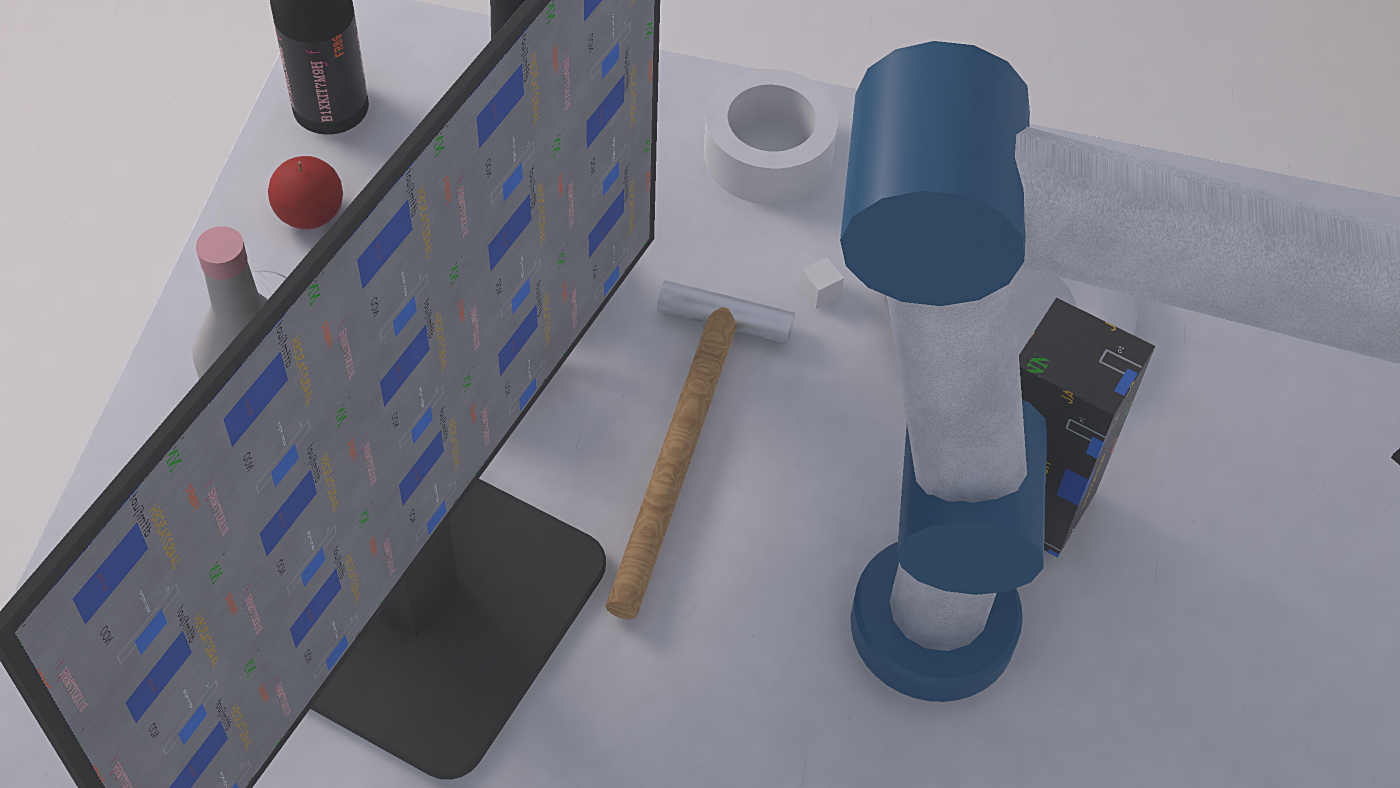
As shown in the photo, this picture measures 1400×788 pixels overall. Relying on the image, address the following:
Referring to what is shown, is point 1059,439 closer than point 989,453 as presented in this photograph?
No

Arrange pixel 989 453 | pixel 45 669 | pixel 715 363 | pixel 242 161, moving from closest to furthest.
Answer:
pixel 45 669
pixel 989 453
pixel 715 363
pixel 242 161

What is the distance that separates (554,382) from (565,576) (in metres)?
0.18

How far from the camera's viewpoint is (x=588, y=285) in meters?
1.38

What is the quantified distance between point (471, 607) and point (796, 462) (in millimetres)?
281

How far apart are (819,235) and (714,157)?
0.11 meters

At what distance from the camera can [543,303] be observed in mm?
1308

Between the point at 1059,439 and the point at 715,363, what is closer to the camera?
the point at 1059,439

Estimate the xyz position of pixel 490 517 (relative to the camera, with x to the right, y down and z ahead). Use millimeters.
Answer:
(-159, 94, 1460)

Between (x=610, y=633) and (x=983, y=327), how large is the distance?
471mm

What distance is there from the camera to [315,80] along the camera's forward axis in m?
1.62

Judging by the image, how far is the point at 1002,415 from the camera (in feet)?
3.76

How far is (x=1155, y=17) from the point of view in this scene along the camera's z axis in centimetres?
276.3

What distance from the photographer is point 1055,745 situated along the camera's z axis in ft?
4.54

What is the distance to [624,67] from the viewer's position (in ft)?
4.11

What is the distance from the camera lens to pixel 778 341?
156.3 centimetres

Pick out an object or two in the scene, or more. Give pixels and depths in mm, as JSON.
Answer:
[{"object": "monitor", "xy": [366, 451], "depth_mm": 1144}]

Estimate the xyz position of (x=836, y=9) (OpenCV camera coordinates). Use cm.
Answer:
(19.5, -55.0, 274.9)
